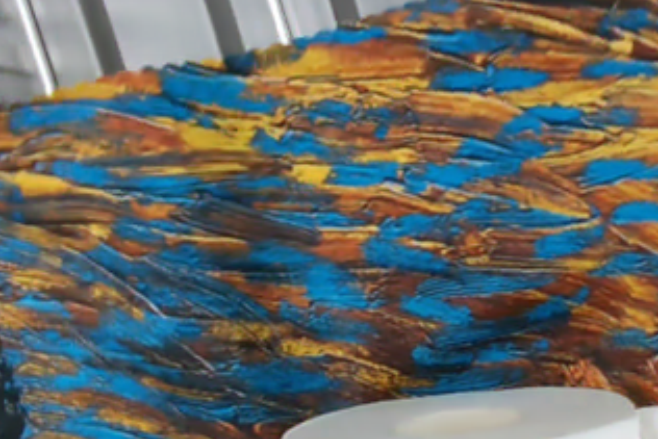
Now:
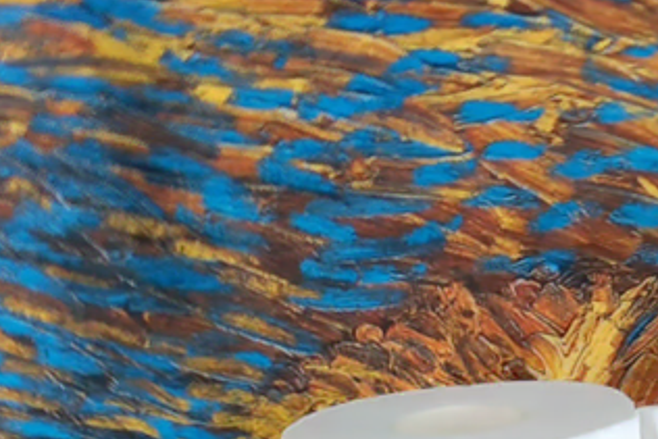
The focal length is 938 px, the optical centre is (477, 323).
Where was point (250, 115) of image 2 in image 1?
[352, 193]
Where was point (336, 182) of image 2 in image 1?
[449, 258]
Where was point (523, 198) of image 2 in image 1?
[655, 264]
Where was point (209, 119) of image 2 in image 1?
[308, 202]
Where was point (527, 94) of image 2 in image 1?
[657, 148]
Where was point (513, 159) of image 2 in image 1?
[643, 221]
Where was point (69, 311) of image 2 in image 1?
[170, 421]
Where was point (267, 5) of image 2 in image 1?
[363, 69]
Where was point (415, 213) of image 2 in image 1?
[538, 288]
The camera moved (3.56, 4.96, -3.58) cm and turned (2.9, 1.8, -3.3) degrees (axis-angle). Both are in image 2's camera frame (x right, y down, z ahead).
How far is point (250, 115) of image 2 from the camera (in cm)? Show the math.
In image 1: (352, 193)
Lens distortion: small
Without the rotation = (352, 193) rotated by (-2.9, -1.8, 3.3) degrees = (329, 233)
Shift in y = 233 − 115 = 118 px
Pixels from centre = 233 − 323 = -90 px
Depth = (focal length × move down − pixels from centre × move ahead) ÷ shift = (938 × 4.96 − (-90) × (-3.58)) ÷ 118 = (4652.48 − 322.2) ÷ 118 = 4330.28 ÷ 118 = 36.7 cm
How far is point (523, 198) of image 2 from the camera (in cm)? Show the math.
In image 1: (655, 264)
Lens distortion: small
Without the rotation = (655, 264) rotated by (-2.9, -1.8, 3.3) degrees = (626, 321)
Shift in y = 321 − 198 = 123 px
Pixels from centre = 321 − 323 = -2 px
Depth = (focal length × move down − pixels from centre × move ahead) ÷ shift = (938 × 4.96 − (-2) × (-3.58)) ÷ 123 = (4652.48 − 7.16) ÷ 123 = 4645.32 ÷ 123 = 37.8 cm
